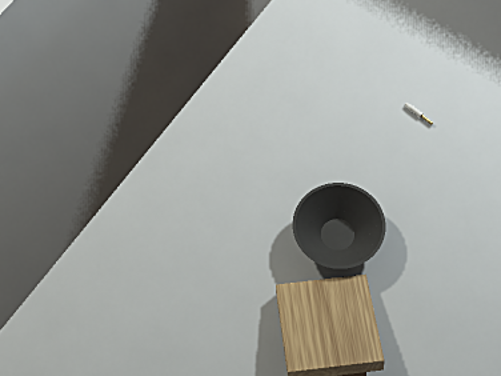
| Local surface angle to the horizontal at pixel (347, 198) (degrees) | 44 |
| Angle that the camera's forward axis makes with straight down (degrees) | 25 |
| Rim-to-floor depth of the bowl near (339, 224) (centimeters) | 3.0 |
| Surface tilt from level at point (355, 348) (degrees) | 15 |
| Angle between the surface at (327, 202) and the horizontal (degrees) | 44 |
